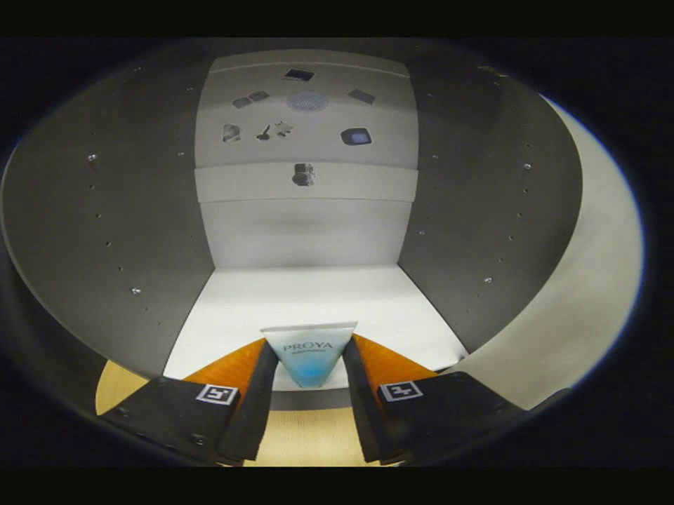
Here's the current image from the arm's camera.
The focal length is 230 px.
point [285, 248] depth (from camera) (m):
0.19
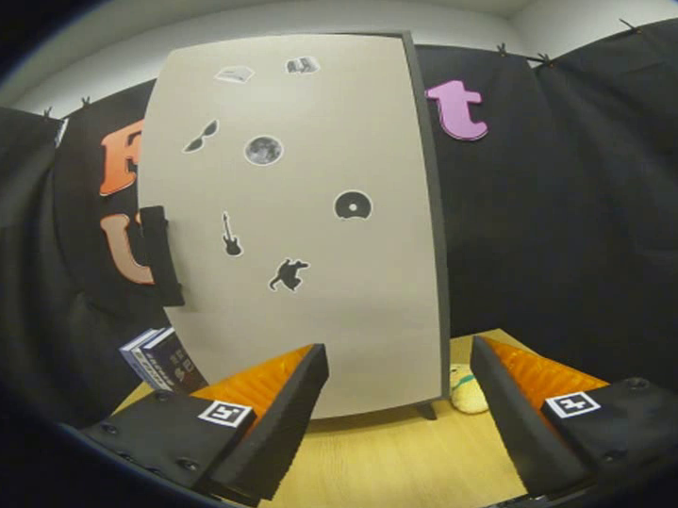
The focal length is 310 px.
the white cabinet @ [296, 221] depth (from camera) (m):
0.27
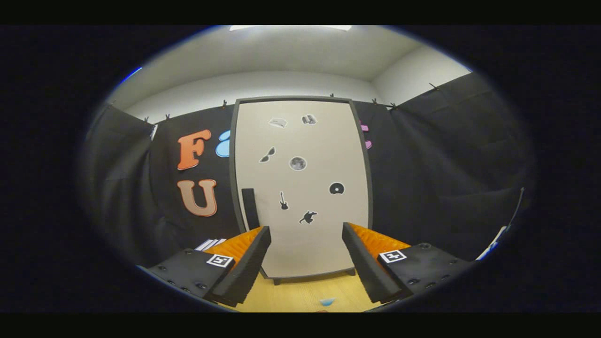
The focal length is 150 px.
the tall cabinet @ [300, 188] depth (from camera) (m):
0.41
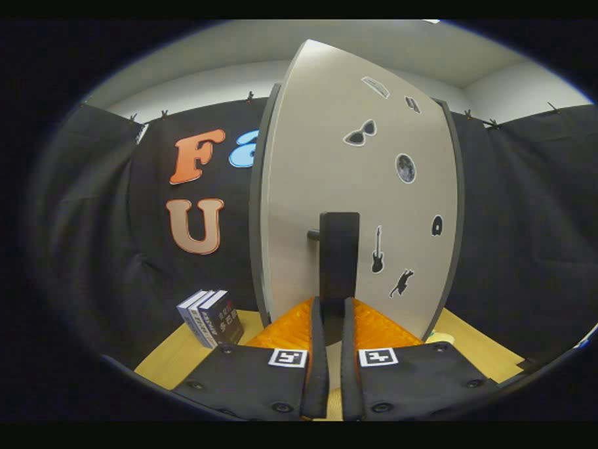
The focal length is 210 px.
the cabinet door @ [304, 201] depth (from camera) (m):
0.15
